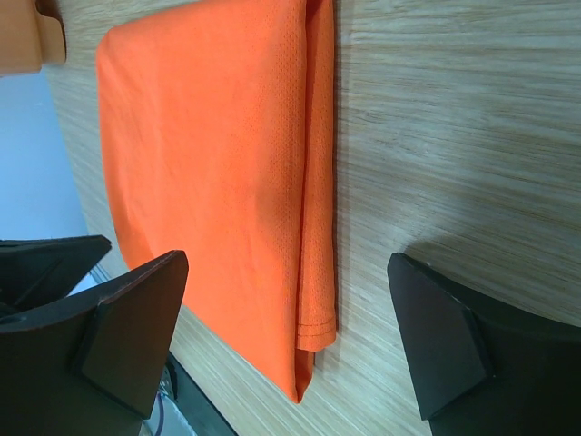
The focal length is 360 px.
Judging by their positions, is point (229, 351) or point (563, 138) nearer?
point (563, 138)

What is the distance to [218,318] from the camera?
0.831 ft

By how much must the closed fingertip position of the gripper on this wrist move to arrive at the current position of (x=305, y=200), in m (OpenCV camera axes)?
(0.009, -0.026, 0.013)

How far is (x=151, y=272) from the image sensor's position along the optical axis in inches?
4.56

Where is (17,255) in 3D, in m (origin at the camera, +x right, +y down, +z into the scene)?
(-0.214, 0.030, 0.275)

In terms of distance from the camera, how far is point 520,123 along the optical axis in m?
0.10

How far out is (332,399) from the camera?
8.65 inches

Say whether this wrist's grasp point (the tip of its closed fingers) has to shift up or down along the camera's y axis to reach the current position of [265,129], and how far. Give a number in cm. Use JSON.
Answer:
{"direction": "up", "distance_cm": 5.8}

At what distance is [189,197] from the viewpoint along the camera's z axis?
0.23 metres

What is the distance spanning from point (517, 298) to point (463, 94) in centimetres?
7.0

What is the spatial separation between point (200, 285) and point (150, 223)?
7.8 cm

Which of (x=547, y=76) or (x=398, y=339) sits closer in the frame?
(x=547, y=76)

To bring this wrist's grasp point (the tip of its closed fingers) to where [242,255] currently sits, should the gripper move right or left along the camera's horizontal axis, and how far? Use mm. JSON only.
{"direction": "left", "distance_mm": 25}

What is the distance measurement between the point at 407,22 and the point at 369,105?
0.103 feet

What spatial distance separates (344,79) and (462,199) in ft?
0.22

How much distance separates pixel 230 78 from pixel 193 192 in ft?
0.27

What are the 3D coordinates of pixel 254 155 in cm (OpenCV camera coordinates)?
(-1.8, -3.0, 17.1)

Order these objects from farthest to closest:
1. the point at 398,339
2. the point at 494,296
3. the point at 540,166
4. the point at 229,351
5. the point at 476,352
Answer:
the point at 229,351
the point at 398,339
the point at 494,296
the point at 540,166
the point at 476,352

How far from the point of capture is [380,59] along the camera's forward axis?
13.0 centimetres

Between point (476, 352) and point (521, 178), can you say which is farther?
point (521, 178)

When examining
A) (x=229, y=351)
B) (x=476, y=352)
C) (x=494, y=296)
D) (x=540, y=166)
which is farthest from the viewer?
(x=229, y=351)

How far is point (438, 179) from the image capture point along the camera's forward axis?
12.7 centimetres

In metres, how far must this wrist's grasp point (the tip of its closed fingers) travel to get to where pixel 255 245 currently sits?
0.04

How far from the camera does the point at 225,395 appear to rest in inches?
14.41

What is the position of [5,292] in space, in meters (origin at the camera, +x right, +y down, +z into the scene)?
(-0.225, 0.059, 0.277)

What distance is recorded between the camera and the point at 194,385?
1.417 feet

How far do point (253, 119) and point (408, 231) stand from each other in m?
0.09
